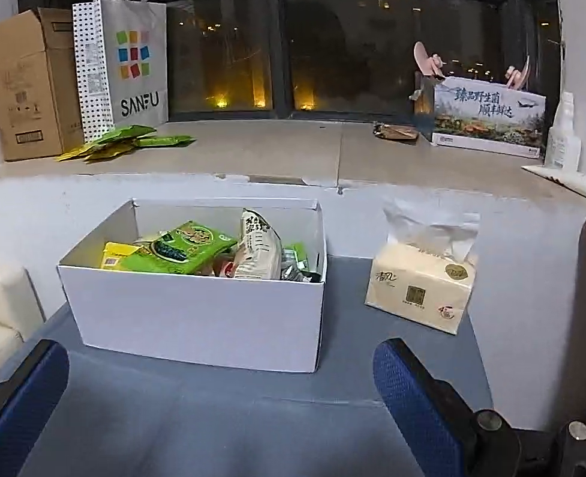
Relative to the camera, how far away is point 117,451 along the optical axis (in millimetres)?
271

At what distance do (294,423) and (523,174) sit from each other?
638 mm

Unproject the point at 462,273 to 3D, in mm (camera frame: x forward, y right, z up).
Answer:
(414, 208, -41)

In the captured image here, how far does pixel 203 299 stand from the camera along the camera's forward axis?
1.120 ft

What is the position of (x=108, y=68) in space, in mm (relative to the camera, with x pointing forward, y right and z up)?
(766, -442, 430)

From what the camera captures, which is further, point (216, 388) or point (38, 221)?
point (38, 221)

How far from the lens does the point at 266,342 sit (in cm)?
36.3

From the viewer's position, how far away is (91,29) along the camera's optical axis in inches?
27.71

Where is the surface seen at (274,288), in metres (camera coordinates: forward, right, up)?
(0.330, -0.016, -0.044)

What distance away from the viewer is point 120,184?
0.613 meters

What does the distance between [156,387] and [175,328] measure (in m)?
0.069

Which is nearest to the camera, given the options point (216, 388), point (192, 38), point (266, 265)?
point (216, 388)

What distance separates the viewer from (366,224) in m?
0.580

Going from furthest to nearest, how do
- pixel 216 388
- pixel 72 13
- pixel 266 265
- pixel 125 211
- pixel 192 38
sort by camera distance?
pixel 192 38
pixel 72 13
pixel 125 211
pixel 266 265
pixel 216 388

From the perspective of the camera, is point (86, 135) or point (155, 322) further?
point (86, 135)

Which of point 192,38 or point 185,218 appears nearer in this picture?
point 185,218

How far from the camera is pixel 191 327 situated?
0.359 m

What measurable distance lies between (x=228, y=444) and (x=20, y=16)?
973mm

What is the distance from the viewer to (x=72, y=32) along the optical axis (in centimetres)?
71.0

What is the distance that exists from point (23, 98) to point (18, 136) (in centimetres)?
11.1

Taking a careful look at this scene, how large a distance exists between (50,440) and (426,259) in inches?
18.39

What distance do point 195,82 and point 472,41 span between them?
2.850 ft

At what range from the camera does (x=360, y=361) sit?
39.8cm
